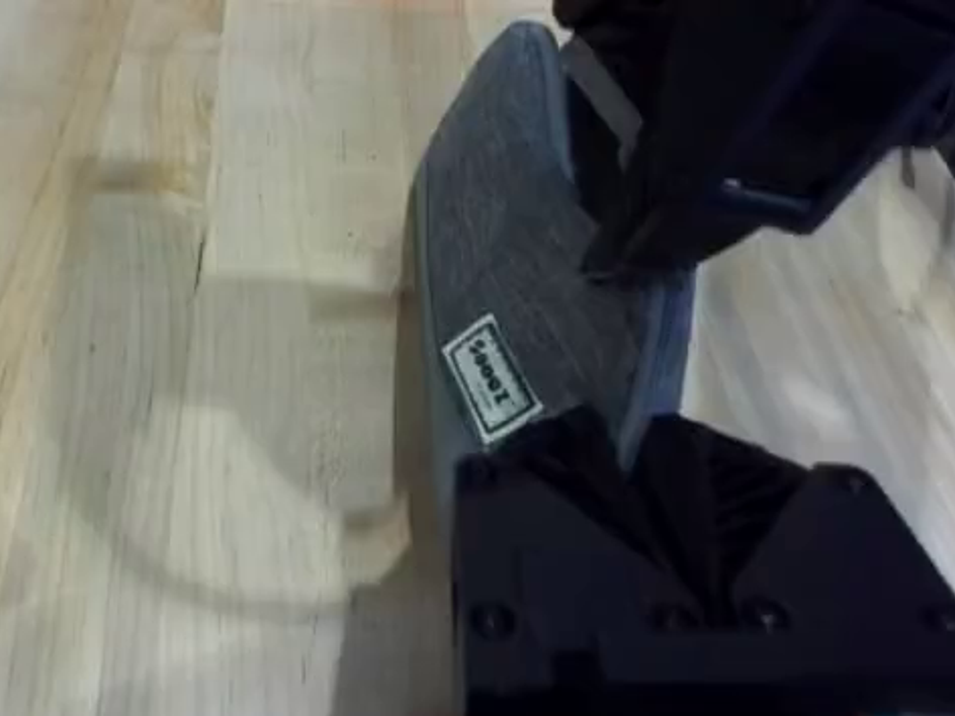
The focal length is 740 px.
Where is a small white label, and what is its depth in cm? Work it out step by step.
Location: (500, 401)
Edge pixels: (461, 393), (515, 364)
Size in pixels = sqrt((515 - 461)**2 + (393 - 364)**2) = 61 px
Real size ~ 1.7 cm
Distance from the camera = focal length * real size / size in pixels = 740 * 1.7 / 61 = 20.6 cm
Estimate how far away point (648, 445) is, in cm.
18.1
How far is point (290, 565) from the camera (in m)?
0.243
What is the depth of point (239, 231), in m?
0.315
